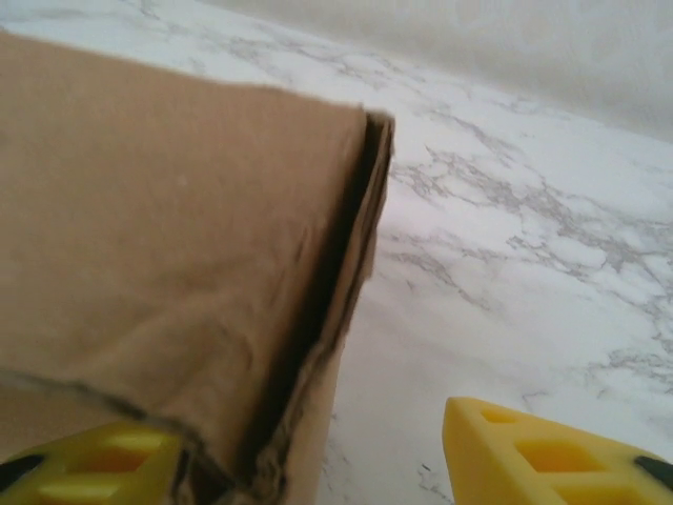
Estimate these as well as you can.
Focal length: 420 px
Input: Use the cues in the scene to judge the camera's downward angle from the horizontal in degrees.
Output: 50
